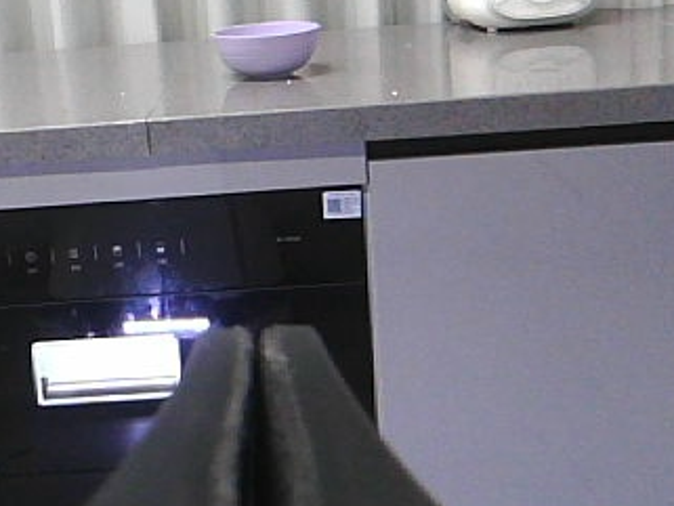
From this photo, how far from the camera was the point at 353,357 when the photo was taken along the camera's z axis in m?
1.167

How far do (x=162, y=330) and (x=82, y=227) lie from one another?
14.6 centimetres

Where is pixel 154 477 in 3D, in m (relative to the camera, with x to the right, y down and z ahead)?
(-0.015, 0.018, 0.087)

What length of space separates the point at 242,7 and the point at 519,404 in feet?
2.721

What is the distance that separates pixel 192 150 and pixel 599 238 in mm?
438

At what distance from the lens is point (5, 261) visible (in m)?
1.123

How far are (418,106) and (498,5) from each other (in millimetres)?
490

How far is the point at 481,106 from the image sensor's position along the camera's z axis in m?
1.065

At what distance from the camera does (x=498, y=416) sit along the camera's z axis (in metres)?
1.190

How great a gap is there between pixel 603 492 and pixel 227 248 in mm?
503

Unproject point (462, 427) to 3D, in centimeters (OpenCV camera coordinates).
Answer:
(13.8, 19.0, 119.2)

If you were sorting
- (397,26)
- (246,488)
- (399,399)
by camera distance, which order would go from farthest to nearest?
1. (397,26)
2. (399,399)
3. (246,488)

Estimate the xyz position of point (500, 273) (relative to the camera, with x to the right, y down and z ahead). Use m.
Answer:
(0.175, 0.021, 1.139)

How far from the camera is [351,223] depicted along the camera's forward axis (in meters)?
1.113

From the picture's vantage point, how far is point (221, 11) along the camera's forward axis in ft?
5.461

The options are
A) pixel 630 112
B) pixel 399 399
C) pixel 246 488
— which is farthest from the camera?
pixel 399 399

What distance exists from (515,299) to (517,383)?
97 mm

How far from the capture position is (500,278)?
1.140 m

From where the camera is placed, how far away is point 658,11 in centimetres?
162.2

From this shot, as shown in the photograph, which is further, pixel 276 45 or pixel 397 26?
pixel 397 26

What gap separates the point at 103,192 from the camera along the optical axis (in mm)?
1098

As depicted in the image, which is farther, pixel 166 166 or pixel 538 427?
pixel 538 427

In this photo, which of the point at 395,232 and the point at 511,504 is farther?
the point at 511,504
